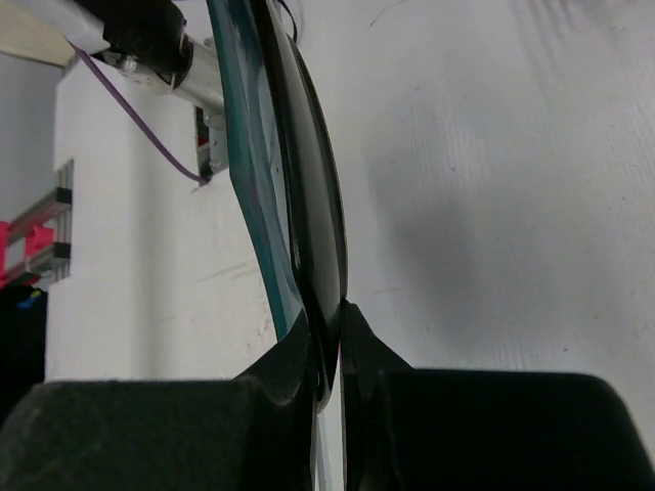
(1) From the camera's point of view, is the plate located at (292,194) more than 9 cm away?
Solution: Yes.
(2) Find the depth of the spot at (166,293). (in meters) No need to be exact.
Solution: About 0.54 m.
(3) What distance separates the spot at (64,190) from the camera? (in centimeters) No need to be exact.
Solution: About 77 cm.
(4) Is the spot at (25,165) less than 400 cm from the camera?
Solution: Yes.
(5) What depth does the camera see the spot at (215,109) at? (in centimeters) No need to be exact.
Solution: About 49 cm.
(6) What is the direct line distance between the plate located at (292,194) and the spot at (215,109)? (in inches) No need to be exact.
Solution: About 16 in.
